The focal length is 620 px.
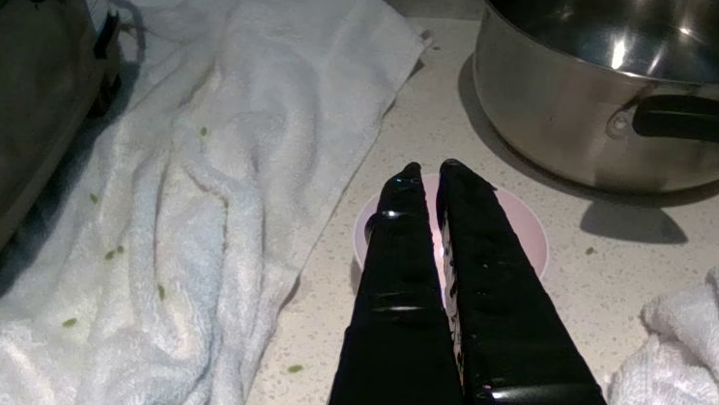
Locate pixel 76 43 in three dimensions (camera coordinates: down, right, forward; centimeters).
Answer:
(-10.8, -19.1, 43.3)

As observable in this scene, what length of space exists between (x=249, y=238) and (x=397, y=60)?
23.9 cm

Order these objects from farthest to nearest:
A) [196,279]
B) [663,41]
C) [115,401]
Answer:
1. [663,41]
2. [196,279]
3. [115,401]

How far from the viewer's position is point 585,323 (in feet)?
1.17

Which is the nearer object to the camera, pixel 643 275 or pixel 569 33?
pixel 643 275

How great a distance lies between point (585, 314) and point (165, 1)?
19.12 inches

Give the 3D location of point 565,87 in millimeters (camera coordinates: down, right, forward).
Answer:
(-71, 128, 379)

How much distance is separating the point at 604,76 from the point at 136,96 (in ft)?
1.17

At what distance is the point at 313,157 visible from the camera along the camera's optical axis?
46.7cm

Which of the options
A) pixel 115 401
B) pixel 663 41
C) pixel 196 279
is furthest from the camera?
pixel 663 41

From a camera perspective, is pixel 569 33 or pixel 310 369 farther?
pixel 569 33

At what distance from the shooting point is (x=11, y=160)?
36.2 centimetres

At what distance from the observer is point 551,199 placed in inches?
16.84

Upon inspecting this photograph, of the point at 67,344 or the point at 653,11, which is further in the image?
the point at 653,11

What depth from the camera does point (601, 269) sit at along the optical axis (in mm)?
379

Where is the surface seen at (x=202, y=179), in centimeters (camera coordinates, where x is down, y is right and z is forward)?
(-1.5, -10.4, 42.2)

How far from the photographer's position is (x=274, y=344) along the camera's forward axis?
14.20 inches

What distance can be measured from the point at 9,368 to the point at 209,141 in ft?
0.64

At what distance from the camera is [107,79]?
0.48 metres

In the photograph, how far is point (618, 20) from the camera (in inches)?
20.61

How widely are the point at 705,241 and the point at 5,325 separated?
427 mm

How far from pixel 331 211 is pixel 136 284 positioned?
0.447ft

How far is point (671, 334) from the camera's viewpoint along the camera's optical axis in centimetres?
32.1
